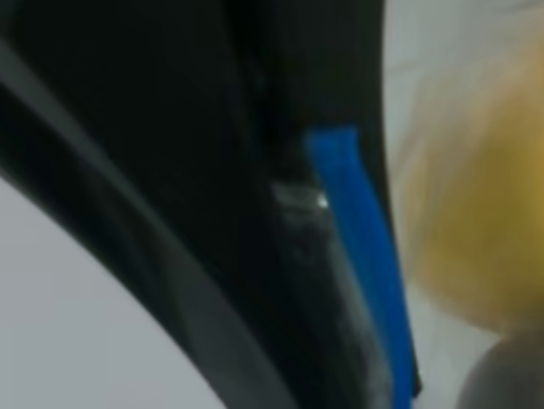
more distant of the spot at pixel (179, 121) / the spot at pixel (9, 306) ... the spot at pixel (9, 306)
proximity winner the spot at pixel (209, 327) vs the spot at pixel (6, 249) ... the spot at pixel (209, 327)
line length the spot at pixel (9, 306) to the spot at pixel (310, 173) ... 33 cm
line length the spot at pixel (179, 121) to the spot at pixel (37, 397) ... 34 cm
